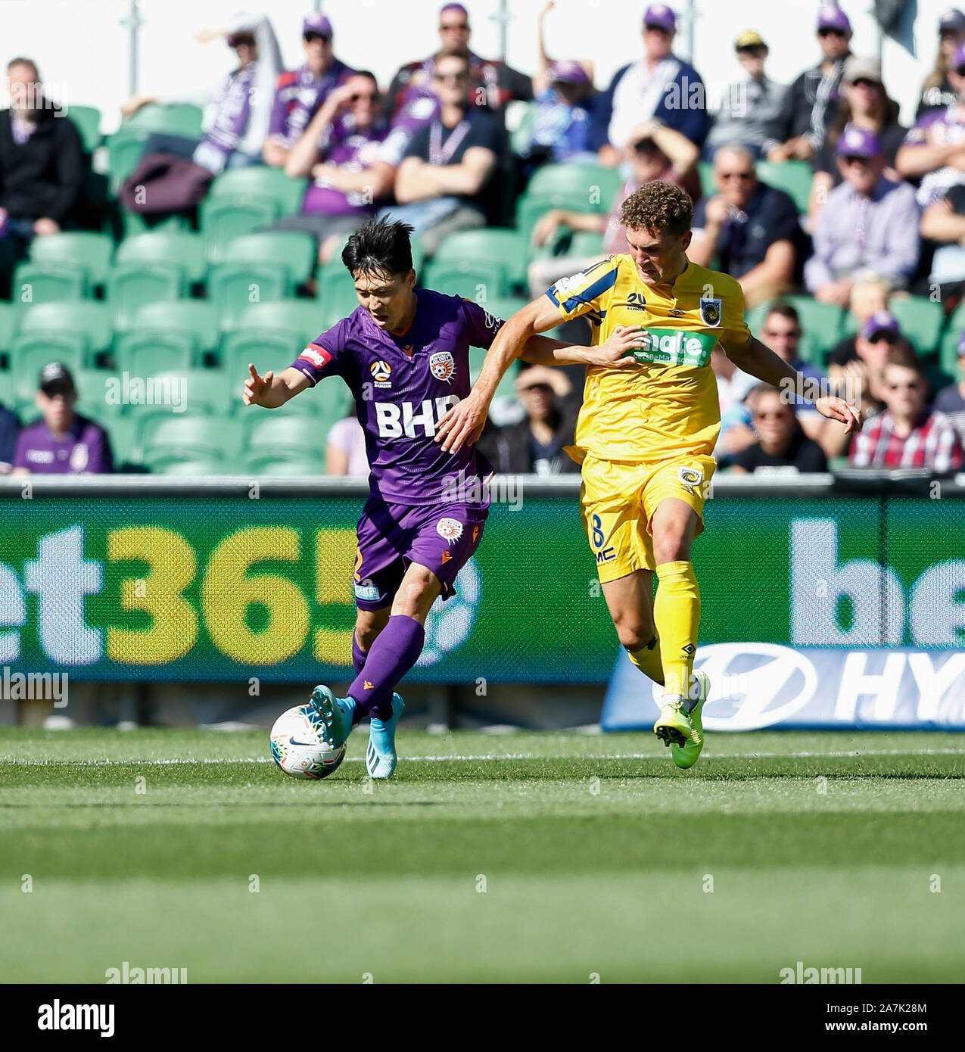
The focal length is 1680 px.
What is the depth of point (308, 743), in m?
6.219
